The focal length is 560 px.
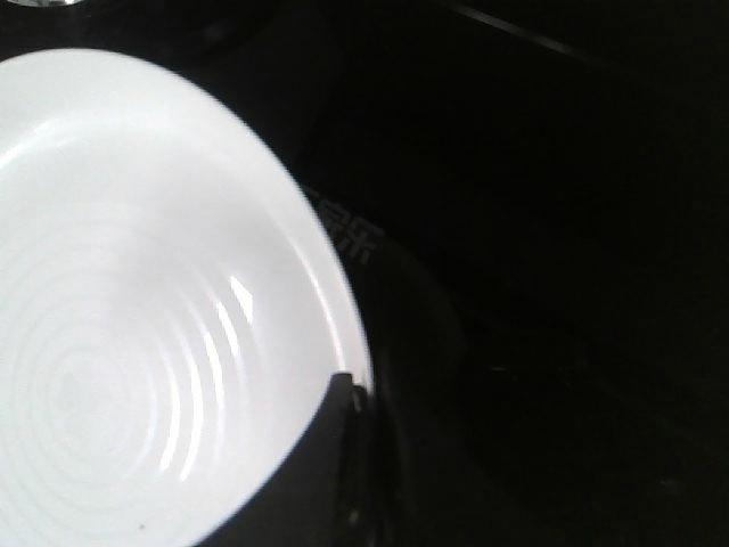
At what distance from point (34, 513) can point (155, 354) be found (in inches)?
2.03

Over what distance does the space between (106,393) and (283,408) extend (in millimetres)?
48

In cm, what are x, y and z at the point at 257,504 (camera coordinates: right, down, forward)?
(-1.3, 3.0, 6.9)

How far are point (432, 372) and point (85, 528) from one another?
0.109 meters

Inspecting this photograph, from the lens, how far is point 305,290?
5.15 inches

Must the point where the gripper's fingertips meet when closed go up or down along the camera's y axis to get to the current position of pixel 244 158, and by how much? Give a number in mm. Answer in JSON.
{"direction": "up", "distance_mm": 57}

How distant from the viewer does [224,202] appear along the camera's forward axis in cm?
14.0

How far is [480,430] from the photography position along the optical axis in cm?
18.6

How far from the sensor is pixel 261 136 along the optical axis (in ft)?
0.747

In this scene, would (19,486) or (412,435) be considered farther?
(19,486)

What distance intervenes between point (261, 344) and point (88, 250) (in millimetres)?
53

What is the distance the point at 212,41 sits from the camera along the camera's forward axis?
9.60 inches

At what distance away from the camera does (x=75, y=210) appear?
0.148 meters

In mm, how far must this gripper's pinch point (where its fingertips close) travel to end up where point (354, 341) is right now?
16

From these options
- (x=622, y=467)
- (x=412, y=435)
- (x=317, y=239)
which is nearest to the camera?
(x=412, y=435)

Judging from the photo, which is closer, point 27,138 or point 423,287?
point 27,138

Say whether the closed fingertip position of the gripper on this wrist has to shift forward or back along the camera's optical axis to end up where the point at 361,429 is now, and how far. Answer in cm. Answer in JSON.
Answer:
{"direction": "back", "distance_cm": 2.7}

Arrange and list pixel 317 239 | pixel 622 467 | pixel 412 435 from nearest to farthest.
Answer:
pixel 412 435 < pixel 317 239 < pixel 622 467

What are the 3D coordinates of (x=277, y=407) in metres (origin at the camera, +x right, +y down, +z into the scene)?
(-0.020, 0.034, 0.132)

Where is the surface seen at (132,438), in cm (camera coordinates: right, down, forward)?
(-5.7, 4.4, 14.1)

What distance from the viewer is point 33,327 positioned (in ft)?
0.484

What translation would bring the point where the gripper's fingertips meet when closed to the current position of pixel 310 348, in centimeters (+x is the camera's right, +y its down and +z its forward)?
(-1.5, -1.2, 1.2)

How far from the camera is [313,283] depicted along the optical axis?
13.0 cm

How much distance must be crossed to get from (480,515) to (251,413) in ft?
0.264

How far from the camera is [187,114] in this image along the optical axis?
139 millimetres

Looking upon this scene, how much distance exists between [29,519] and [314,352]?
0.290 feet

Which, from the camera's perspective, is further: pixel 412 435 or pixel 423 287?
pixel 423 287
